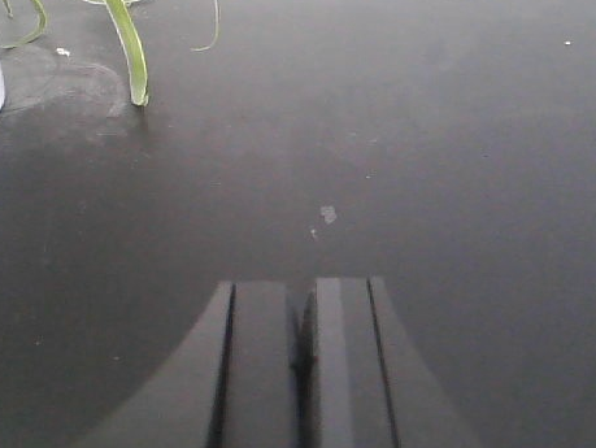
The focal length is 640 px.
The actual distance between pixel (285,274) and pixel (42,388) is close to 11.5 cm.
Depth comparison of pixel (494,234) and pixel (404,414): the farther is pixel (494,234).
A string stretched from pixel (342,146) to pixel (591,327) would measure 17.5 cm.
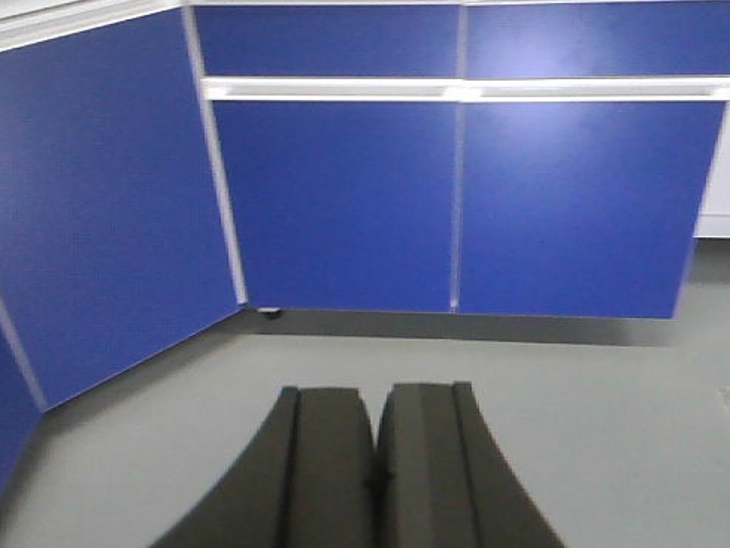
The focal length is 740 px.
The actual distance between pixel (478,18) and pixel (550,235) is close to 38.0 cm.
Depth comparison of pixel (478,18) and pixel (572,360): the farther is pixel (572,360).
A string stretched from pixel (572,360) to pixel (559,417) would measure 13.7 cm.
